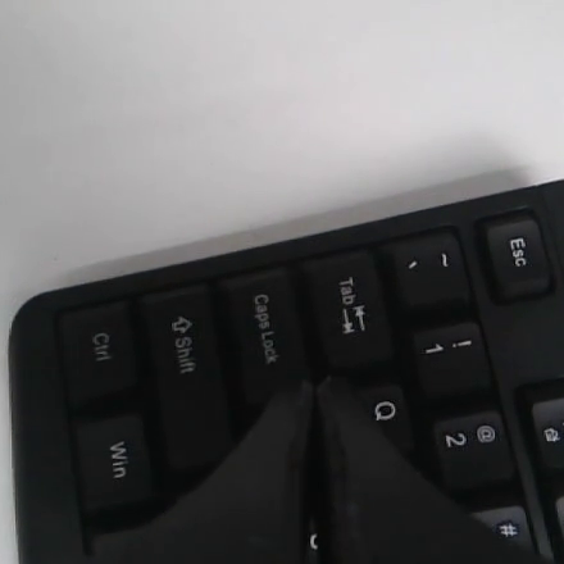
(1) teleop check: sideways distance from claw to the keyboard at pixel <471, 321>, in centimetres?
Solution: right 3.5
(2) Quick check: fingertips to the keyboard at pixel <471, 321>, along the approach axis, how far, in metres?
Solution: 0.025
